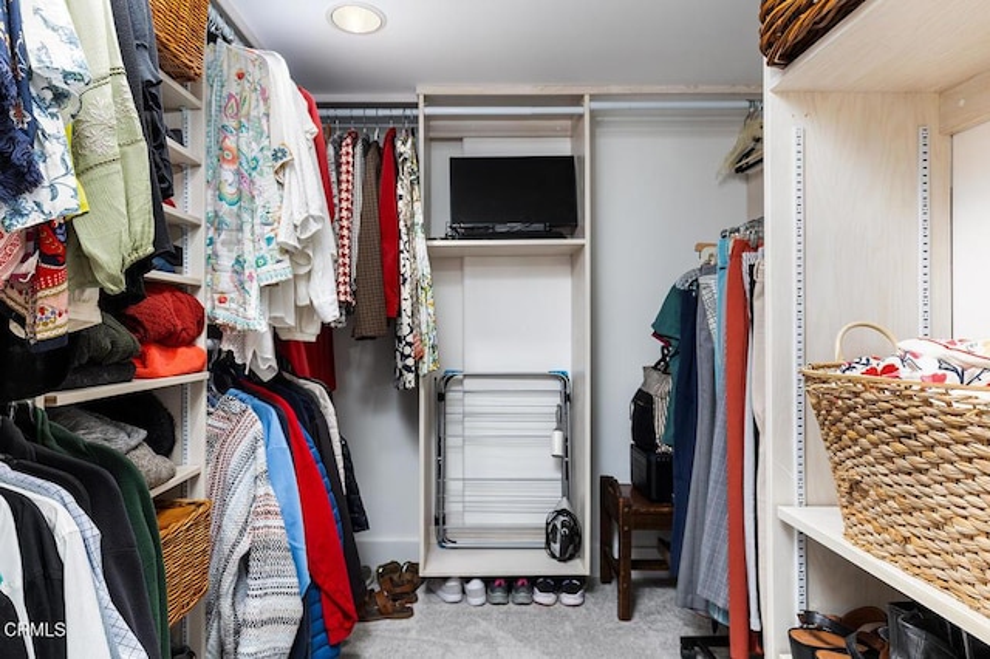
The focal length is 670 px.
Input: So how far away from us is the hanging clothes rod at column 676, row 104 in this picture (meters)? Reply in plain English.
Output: Measured from the camera, the hanging clothes rod at column 676, row 104 is 2.954 meters away.
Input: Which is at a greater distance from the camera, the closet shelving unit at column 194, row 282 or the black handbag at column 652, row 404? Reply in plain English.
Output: Of the closet shelving unit at column 194, row 282 and the black handbag at column 652, row 404, the more remote from the camera is the black handbag.
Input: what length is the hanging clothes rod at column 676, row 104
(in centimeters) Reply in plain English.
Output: Tip to tip, the hanging clothes rod at column 676, row 104 measures about 75.1 centimeters.
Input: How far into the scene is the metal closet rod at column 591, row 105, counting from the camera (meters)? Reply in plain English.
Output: Along the camera's viewing axis, the metal closet rod at column 591, row 105 is 3.013 meters out.
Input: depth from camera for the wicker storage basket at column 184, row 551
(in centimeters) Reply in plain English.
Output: The camera is separated from the wicker storage basket at column 184, row 551 by 172.1 centimeters.
